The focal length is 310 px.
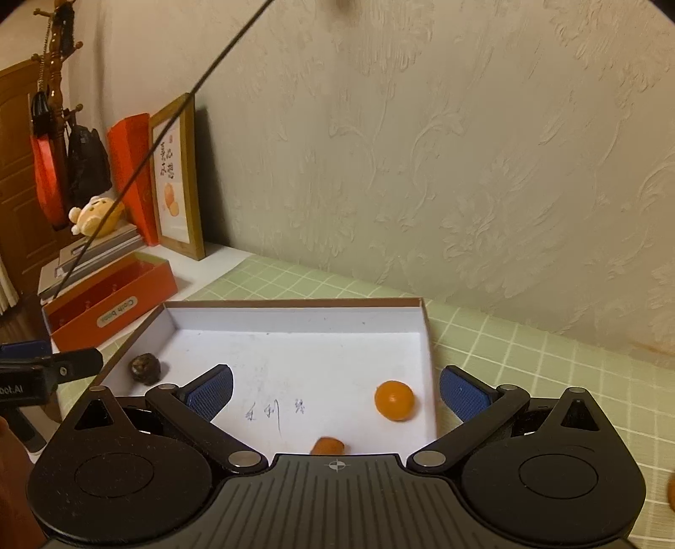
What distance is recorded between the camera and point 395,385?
0.24 metres

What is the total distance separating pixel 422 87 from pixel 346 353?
0.971ft

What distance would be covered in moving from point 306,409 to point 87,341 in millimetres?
354

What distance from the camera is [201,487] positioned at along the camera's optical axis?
0.05 m

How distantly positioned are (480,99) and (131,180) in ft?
1.37

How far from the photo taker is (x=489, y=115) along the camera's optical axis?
0.827 feet

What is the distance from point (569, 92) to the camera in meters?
0.19

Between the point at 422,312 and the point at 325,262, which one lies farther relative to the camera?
the point at 325,262

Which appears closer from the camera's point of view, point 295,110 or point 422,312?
point 422,312

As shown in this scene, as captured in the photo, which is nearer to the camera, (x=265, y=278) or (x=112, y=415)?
(x=112, y=415)

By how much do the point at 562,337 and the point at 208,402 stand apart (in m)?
0.34

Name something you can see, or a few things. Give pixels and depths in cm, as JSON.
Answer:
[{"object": "white box", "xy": [295, 315], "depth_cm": 34.0}, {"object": "small orange fruit", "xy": [393, 401], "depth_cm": 23.0}]

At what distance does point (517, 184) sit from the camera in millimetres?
270

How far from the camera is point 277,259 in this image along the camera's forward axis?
569 mm

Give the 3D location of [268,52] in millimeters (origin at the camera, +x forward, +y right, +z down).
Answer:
(360, -105, -359)

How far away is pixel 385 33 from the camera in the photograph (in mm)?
261

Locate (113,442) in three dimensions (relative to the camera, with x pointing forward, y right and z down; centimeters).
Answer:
(5.2, -5.1, 3.4)

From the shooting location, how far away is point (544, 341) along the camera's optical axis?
284 mm
